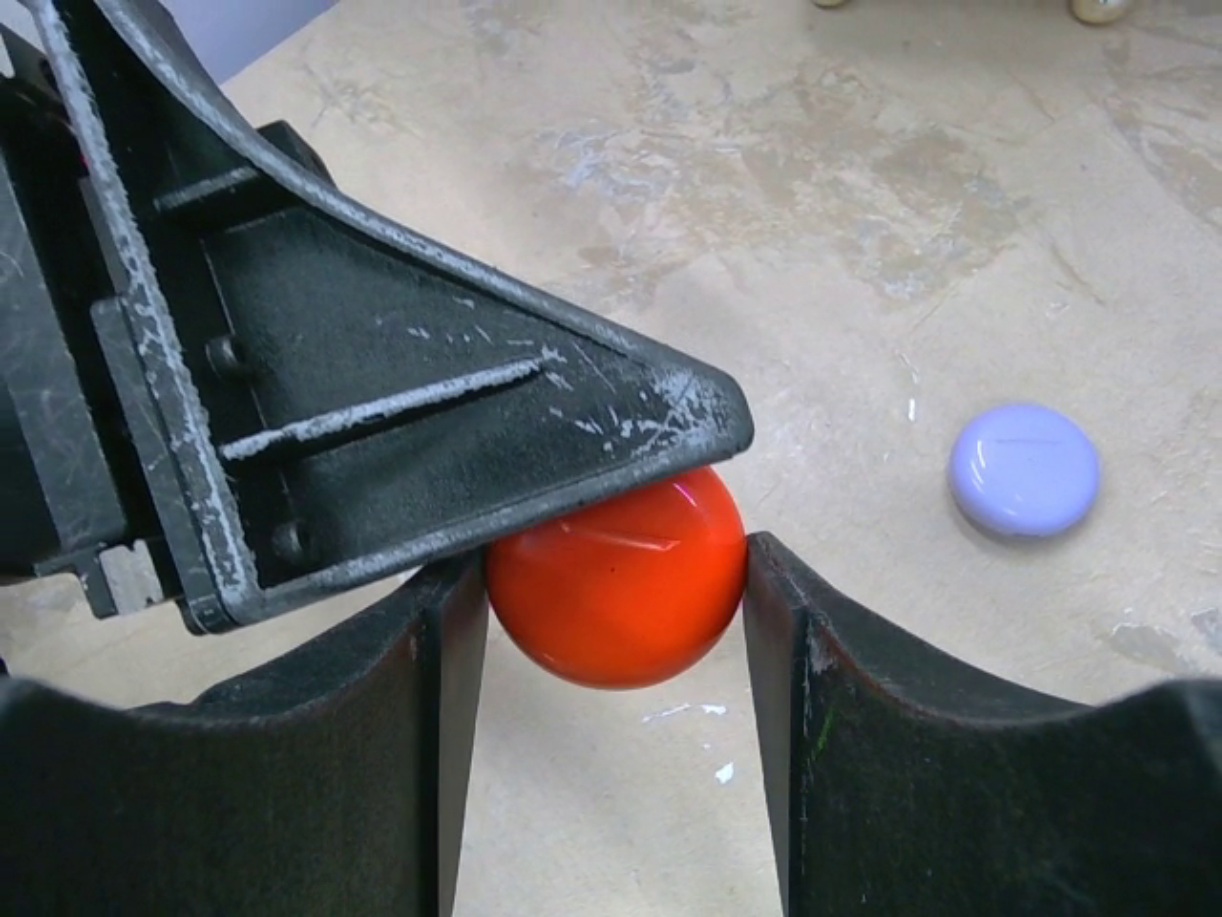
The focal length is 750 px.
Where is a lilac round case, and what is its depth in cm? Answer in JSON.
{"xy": [1024, 463], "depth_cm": 26.4}
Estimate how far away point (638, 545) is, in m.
0.132
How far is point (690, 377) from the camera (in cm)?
12.4
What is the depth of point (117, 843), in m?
0.044
